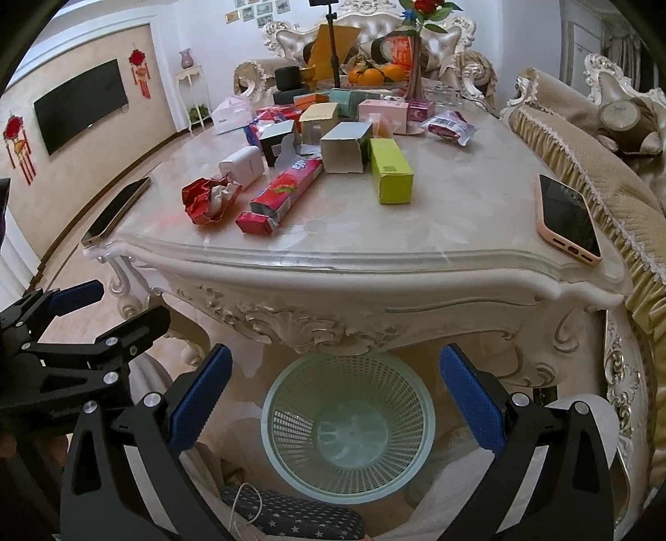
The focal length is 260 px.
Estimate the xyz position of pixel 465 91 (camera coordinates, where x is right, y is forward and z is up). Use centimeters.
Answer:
(73.1, 104.0, 104.0)

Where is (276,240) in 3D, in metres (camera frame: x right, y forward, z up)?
(-0.047, 0.192, 0.026)

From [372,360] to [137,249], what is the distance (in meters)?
0.366

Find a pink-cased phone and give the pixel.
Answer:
[568,216]

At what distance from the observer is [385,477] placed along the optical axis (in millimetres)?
291

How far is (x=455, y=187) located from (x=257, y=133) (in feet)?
0.914

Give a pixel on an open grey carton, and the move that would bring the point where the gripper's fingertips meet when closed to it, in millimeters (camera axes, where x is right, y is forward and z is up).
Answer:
(343, 147), offset (5, 103, 161)

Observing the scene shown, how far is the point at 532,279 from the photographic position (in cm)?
15.7

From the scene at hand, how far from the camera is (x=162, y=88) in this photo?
216.0 centimetres

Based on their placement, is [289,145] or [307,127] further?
[307,127]

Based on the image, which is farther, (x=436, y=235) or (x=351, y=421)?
(x=351, y=421)

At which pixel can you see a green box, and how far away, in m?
(391,170), 0.192 m

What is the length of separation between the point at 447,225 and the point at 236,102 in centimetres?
53.6

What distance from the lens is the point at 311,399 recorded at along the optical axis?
1.457ft

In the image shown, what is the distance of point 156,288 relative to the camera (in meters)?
0.368

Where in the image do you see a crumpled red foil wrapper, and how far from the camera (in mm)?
(206, 200), 195 mm

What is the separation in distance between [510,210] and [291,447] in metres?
0.459

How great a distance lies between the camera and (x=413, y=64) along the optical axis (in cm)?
45.3

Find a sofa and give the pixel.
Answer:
(603, 166)

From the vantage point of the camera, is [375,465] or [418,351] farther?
[418,351]

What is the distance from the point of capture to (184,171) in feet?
1.115

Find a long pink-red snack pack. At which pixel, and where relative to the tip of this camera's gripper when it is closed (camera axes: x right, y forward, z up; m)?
(282, 193), offset (-0.046, 0.071, 0.103)

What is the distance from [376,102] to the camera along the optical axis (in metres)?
0.336
